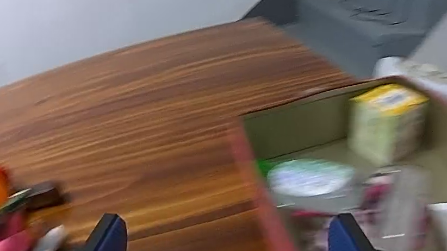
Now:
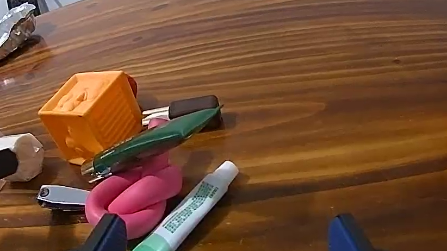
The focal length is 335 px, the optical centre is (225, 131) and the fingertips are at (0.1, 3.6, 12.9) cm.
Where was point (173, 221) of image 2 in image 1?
out of view
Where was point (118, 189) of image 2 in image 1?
out of view
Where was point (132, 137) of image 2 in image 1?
out of view
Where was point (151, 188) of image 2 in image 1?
[6, 247]
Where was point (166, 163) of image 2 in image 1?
[16, 230]
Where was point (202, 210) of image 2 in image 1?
out of view
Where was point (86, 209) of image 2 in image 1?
out of view
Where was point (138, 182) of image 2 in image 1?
out of view
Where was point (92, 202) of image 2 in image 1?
out of view
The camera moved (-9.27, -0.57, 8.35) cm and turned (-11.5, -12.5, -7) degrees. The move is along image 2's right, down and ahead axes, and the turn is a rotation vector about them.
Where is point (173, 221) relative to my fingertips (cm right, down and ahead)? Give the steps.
In image 1: out of view, so can't triangulate
Depth ~ 18.1 cm
Right of the camera ~ -2.9 cm
Down from the camera ~ 5.1 cm
From the fingertips = (right, down, depth) - fingertips = (-2.9, 5.1, 18.1) - (0.1, 3.6, 12.9) = (-3.0, 1.5, 5.2) cm
Would the fingertips close on that exact spot? no
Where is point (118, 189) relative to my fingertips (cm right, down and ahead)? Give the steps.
In image 1: out of view, so can't triangulate
Depth ~ 19.8 cm
Right of the camera ~ -6.7 cm
Down from the camera ~ 3.6 cm
From the fingertips = (right, down, depth) - fingertips = (-6.7, 3.6, 19.8) - (0.1, 3.6, 12.9) = (-6.8, 0.0, 6.9) cm
Would the fingertips close on that exact spot? no
